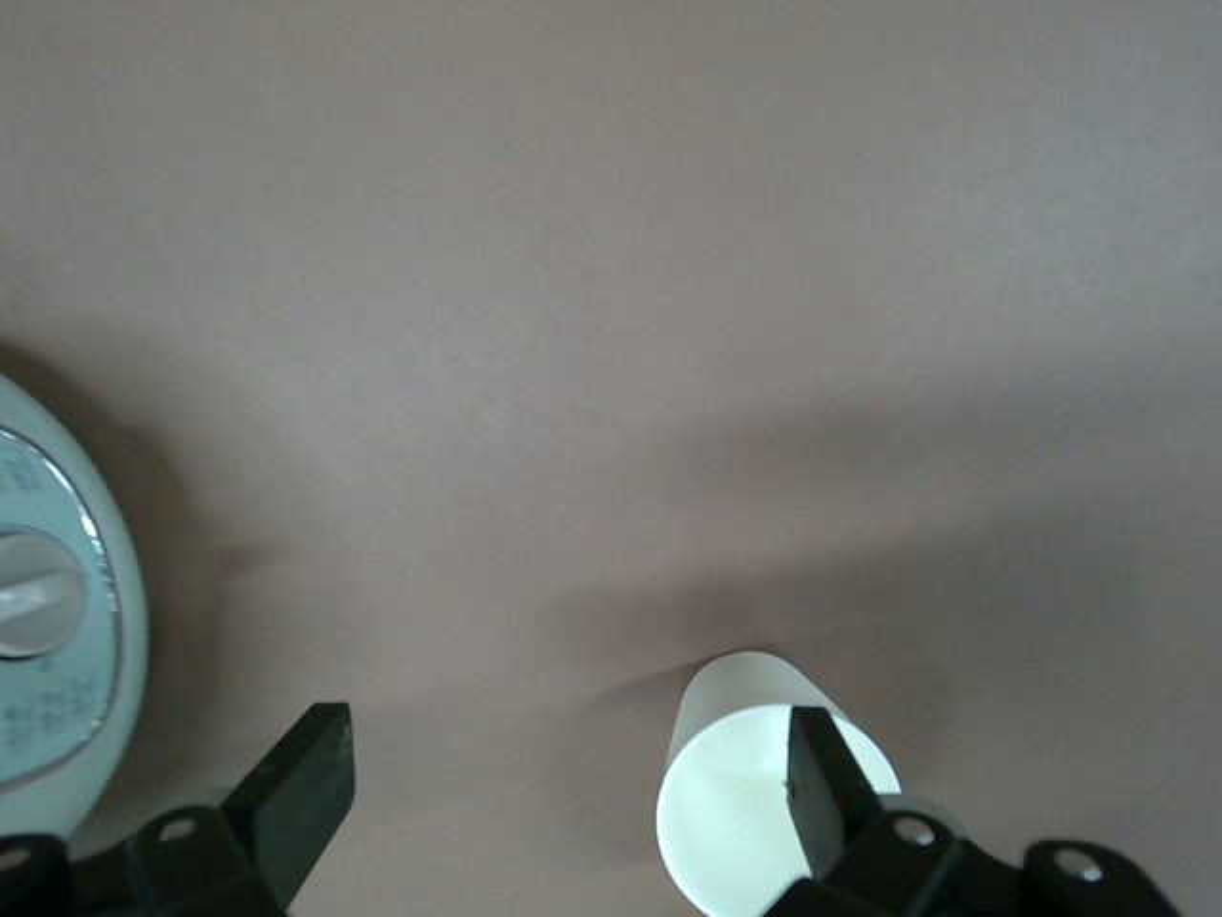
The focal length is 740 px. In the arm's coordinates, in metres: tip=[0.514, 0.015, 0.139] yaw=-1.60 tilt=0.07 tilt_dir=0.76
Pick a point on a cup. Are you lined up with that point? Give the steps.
Cup: pixel (739, 753)
Spot straight below the gripper: (611, 601)
Error right in the image: about 0.054 m
Error up in the image: about -0.064 m
Image right, in the arm's axes = (cos(yaw), sin(yaw)) = (cos(-1.60), sin(-1.60)) = (-0.029, -1.000)
Image up, in the arm's axes = (-sin(yaw), cos(yaw)) = (1.000, -0.029)
Move = error right * image right + error up * image up = 0.054 * (-0.029, -1.000) + (-0.064) * (1.000, -0.029) = (-0.066, -0.052) m
Goal = tip + move = (0.514, 0.015) + (-0.066, -0.052) = (0.448, -0.037) m
Length of the move = sqrt((-0.066)^2 + (-0.052)^2) = 0.084 m
Lined up (within 0.02 m)? 0.084 >= 0.02, so no
